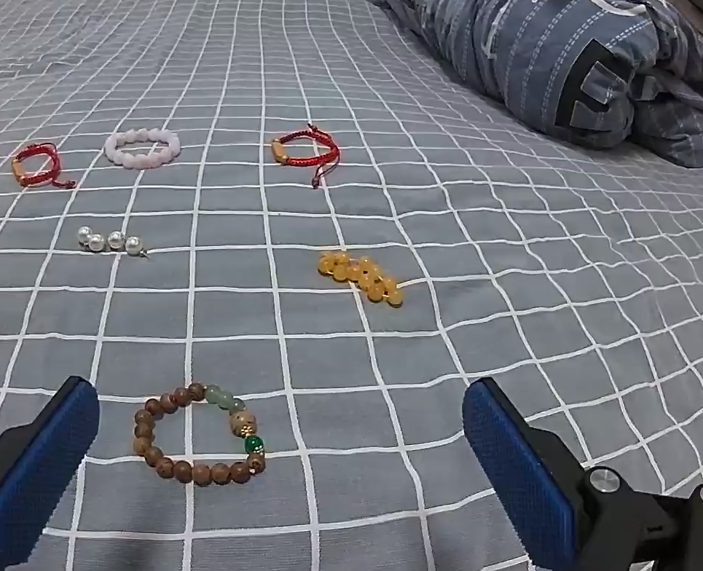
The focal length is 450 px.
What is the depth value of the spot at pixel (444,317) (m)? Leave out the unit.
0.270
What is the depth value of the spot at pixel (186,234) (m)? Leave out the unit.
0.283
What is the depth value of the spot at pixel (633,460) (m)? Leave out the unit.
0.201
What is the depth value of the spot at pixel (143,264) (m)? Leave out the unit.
0.256
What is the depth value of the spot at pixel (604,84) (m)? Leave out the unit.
0.432
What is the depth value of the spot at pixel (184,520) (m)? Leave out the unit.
0.152
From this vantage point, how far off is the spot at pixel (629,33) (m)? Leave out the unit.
0.395
